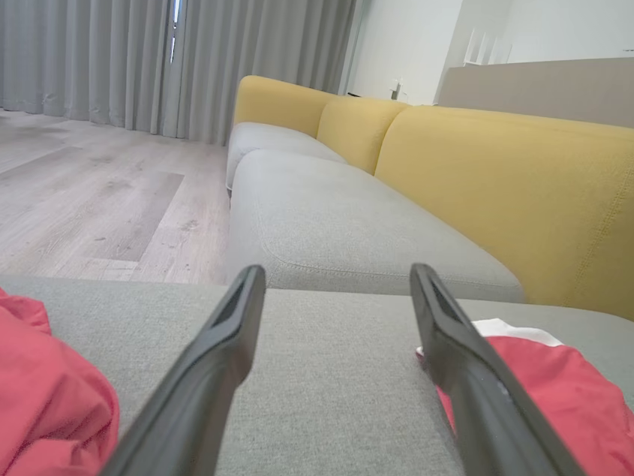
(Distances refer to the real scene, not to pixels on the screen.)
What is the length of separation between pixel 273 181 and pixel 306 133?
1.834 m

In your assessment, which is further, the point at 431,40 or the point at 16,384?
the point at 431,40

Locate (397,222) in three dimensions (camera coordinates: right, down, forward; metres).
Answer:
(0.182, -0.034, 0.822)

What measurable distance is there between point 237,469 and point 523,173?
2.886 ft

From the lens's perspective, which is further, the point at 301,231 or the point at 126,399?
the point at 301,231

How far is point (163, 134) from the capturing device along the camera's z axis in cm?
335.8

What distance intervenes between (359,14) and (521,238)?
3068mm

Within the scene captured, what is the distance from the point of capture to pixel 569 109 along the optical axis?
1.097 m

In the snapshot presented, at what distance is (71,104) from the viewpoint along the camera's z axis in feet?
10.280

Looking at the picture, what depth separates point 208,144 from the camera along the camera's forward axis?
3.398m

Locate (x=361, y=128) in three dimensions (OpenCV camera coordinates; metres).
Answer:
(0.227, -0.551, 1.865)

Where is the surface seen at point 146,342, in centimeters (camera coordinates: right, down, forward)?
(-12.8, 7.9, 28.0)

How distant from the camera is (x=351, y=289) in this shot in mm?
609

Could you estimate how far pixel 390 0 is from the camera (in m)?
2.552

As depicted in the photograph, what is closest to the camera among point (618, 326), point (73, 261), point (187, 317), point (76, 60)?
point (187, 317)

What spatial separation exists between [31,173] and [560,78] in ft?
7.171

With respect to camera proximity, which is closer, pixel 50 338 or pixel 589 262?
pixel 50 338

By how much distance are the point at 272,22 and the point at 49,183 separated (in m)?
2.424

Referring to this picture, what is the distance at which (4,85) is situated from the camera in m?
2.957

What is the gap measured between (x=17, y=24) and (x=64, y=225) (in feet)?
8.684

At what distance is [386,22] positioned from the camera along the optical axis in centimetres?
258.1

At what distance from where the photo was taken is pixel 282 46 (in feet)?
10.920

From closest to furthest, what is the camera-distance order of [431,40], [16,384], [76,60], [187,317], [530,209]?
[16,384] < [187,317] < [530,209] < [431,40] < [76,60]
